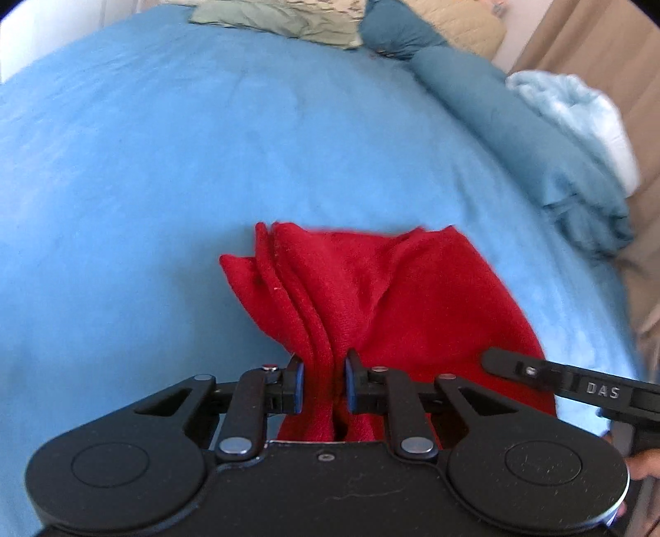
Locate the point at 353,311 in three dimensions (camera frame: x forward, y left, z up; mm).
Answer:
(185, -16, -14)

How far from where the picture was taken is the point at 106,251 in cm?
18.4

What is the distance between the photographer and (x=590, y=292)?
0.462m

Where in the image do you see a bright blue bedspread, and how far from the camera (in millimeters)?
(206, 165), 271 millimeters

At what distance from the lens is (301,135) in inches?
14.37

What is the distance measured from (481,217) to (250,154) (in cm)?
33.9

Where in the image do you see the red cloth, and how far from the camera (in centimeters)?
(392, 298), 21.8 centimeters

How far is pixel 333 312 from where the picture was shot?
17.2 cm

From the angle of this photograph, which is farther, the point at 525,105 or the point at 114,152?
the point at 525,105

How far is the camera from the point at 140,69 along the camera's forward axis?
36.5 cm

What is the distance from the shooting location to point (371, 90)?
61.6 centimetres

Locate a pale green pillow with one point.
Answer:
[280,20]

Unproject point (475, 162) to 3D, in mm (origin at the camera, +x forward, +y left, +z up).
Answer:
(544, -306, 260)

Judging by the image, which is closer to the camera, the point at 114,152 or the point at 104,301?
the point at 104,301

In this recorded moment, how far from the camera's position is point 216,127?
1.041 ft

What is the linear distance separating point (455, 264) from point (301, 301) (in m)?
0.142

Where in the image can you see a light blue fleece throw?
(578, 111)

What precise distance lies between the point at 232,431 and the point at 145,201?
0.758ft

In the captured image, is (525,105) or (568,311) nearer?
(568,311)

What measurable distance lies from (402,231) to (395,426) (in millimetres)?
272

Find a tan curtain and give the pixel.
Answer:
(610,45)

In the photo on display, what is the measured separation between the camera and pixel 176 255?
206 mm

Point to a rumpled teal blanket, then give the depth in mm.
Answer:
[515, 136], 545 mm
